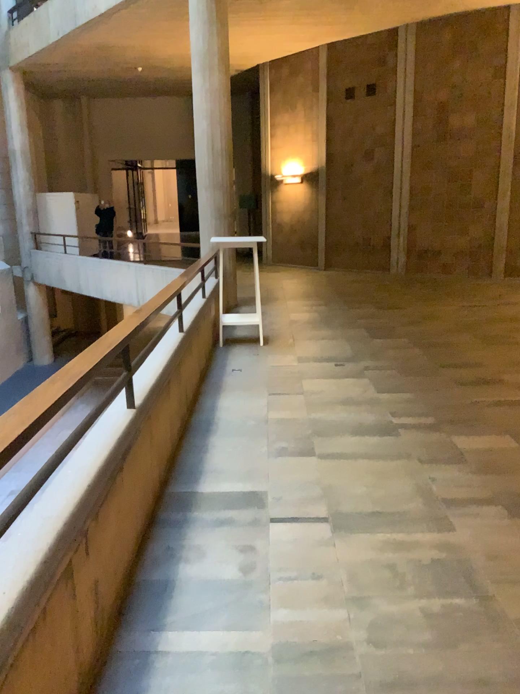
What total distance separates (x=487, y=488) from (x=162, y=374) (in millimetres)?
1981

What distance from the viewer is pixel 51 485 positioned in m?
2.15

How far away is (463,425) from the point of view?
13.2 ft

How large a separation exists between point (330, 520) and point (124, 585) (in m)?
1.04

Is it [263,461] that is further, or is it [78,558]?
[263,461]

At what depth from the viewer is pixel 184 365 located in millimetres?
4277

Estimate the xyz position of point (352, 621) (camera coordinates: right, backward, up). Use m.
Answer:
(0.35, -2.18, -1.07)

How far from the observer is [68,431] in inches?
79.6

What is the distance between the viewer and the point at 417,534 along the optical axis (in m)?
2.73

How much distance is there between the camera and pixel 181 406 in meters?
4.05

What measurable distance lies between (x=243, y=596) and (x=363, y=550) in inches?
24.1

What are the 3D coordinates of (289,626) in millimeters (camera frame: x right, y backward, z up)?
(116, -2160, -1075)

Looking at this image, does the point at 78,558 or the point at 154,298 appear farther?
the point at 154,298

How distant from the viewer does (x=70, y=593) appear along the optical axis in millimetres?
1774

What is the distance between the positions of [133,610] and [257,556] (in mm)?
602

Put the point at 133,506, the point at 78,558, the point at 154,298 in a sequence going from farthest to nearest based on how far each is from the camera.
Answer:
1. the point at 154,298
2. the point at 133,506
3. the point at 78,558

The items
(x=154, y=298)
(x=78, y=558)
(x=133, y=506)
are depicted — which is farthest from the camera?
(x=154, y=298)

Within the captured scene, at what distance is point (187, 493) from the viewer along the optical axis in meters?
3.18

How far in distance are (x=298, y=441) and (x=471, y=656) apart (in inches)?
75.5

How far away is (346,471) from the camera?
338 centimetres

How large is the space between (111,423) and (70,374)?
55 cm

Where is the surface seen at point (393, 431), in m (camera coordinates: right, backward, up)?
(0.92, -3.94, -0.63)
